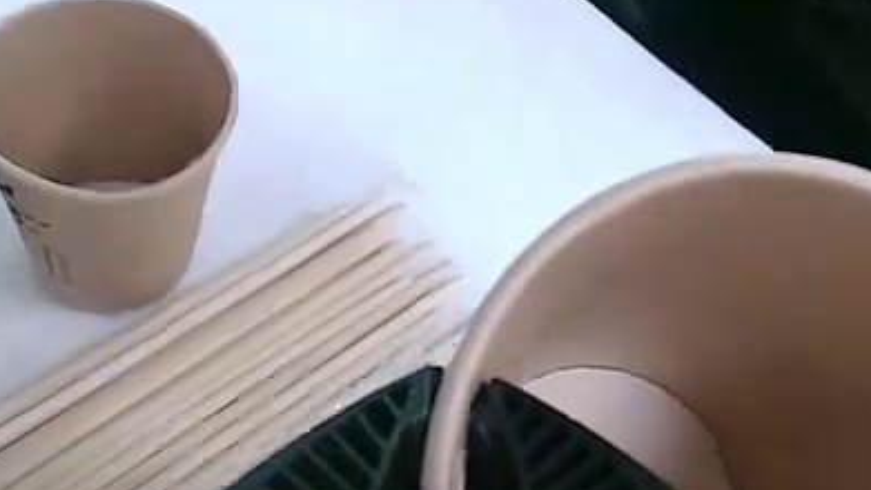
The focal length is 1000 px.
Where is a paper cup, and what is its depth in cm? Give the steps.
Pixel: (94, 96)
Edges: (47, 3), (185, 267)
Span in the image = √((185 − 47)² + (267 − 3)²) = 298 px
True span ≈ 9.0 cm
Depth = focal length × true span / span in the image = 1000 × 9.0 / 298 = 30.2 cm
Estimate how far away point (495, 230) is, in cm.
39.1
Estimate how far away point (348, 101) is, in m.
0.406
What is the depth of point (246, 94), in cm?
39.5
